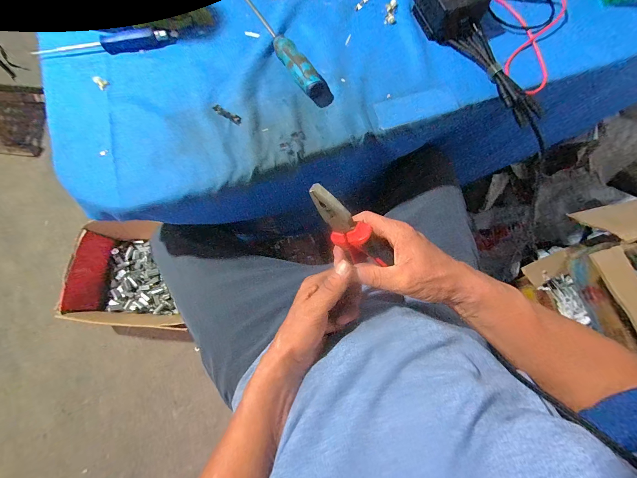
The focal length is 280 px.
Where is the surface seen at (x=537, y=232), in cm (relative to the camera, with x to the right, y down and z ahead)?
(68.4, -1.9, 87.2)

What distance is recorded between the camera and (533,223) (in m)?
0.875

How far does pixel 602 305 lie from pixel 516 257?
1.067 ft

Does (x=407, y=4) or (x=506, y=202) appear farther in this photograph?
(x=506, y=202)

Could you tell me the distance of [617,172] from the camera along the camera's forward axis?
732 millimetres

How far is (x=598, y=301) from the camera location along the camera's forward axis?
0.609m

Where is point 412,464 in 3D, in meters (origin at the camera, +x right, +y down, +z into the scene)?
(0.069, 0.165, 0.205)

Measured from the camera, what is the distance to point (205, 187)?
36.4cm

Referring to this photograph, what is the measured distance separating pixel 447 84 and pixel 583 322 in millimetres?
680

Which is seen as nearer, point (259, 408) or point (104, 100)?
point (259, 408)

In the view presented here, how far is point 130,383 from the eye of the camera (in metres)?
0.889

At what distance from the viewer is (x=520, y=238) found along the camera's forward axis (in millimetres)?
893

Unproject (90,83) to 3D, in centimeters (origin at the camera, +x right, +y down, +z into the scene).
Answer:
(-32.0, -21.8, 39.1)

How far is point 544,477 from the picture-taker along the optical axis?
0.528 feet

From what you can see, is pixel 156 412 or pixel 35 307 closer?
pixel 156 412

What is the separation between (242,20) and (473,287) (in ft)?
1.568

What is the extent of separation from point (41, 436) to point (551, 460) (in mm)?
1311

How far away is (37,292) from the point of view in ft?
3.254

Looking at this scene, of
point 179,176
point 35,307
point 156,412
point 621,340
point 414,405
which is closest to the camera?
point 414,405

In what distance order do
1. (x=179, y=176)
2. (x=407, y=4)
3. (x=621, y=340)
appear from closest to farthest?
(x=179, y=176)
(x=407, y=4)
(x=621, y=340)

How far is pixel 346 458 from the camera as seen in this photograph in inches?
8.28

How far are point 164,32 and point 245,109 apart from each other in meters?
0.171

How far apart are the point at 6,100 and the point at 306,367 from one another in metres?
1.465
